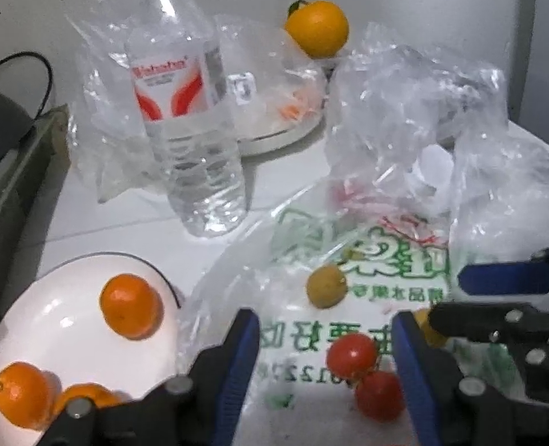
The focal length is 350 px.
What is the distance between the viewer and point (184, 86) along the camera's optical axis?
0.213m

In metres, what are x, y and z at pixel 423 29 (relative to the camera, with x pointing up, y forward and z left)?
(0.396, 0.584, -0.287)

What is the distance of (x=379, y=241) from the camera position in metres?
0.260

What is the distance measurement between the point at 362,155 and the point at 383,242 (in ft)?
0.226

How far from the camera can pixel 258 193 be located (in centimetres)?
33.3

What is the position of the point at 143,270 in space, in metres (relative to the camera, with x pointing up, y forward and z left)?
(-0.032, 0.231, 0.092)

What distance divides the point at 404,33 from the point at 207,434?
715 millimetres

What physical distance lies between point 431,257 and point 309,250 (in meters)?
0.090

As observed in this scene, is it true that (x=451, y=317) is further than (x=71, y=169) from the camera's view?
No

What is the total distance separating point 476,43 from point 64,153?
2.822ft

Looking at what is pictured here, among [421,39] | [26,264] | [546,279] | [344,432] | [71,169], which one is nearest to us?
[546,279]

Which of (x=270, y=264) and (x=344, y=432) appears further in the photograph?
(x=270, y=264)

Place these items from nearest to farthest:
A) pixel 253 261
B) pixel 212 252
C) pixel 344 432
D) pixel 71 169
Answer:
pixel 344 432 → pixel 253 261 → pixel 212 252 → pixel 71 169

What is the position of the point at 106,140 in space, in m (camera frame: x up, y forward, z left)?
(0.084, 0.326, 0.175)

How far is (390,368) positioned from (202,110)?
20.3 centimetres

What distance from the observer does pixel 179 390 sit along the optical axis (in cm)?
7.7

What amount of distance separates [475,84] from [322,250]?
168 millimetres

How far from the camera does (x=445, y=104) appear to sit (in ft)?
0.743

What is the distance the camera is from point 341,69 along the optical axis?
24.6 centimetres

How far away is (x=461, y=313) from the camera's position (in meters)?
0.140

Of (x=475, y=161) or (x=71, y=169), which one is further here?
(x=71, y=169)

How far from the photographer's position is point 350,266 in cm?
24.6

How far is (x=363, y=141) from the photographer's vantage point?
0.255m
